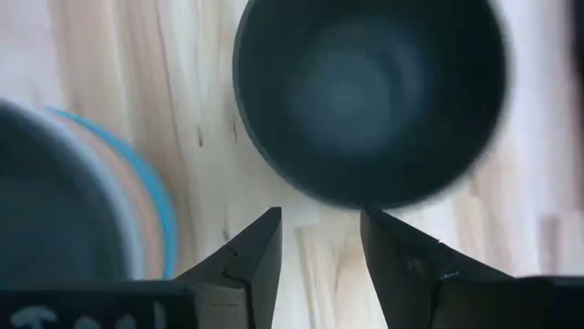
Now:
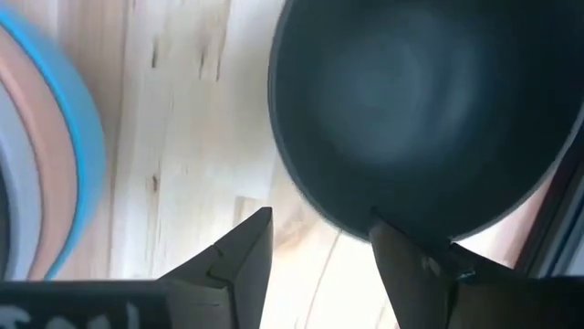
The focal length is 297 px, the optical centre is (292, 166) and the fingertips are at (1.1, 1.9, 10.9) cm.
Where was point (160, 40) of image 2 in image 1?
[200, 125]
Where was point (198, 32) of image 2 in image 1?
[226, 112]
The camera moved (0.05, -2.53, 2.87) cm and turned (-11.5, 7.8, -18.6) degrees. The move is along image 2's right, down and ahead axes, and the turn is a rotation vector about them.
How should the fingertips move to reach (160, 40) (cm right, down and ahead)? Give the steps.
Match in image 1: (200, 125)
Lens distortion: small
Corrected for the turn = (200, 125) rotated by (11.5, -7.8, 18.6) degrees = (177, 21)
Shift in y = 21 - 40 = -19 px
Pixels from centre = 21 - 166 = -145 px
Depth = (focal length × move down - pixels from centre × move ahead) / shift = (297 × (-2.53) - (-145) × 2.87) / (-19) = (-751.41 - (-416.15)) / (-19) = -335.26 / (-19) = 17.6 cm
Right of the camera = (x - centre x) × depth / focal length = (160 - 292) × 17.6 / 297 = -7.8 cm
Down from the camera = (y - centre y) × depth / focal length = (40 - 166) × 17.6 / 297 = -7.5 cm
From the fingertips = (right, down, depth) - fingertips = (-7.8, -7.5, 17.6) - (1.1, 1.9, 10.9) = (-8.9, -9.4, 6.7) cm
Between the fingers? no
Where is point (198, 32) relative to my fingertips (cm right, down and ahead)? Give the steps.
Match in image 1: (226, 112)
Lens distortion: small, but there's too little parallax to triangulate reliably
Depth by eye ≈ 17.2 cm
Right of the camera = (x - centre x) × depth / focal length = (198 - 292) × 17.2 / 297 = -5.4 cm
Down from the camera = (y - centre y) × depth / focal length = (32 - 166) × 17.2 / 297 = -7.8 cm
From the fingertips = (right, down, depth) - fingertips = (-5.4, -7.8, 17.2) - (1.1, 1.9, 10.9) = (-6.5, -9.7, 6.3) cm
Between the fingers? no
